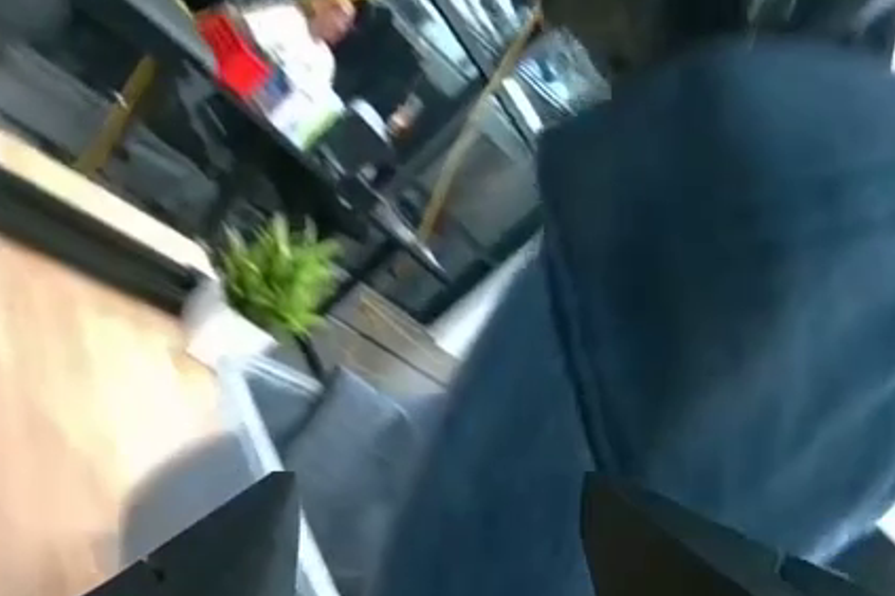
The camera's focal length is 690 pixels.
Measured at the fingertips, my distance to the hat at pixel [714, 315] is 7.2 cm.
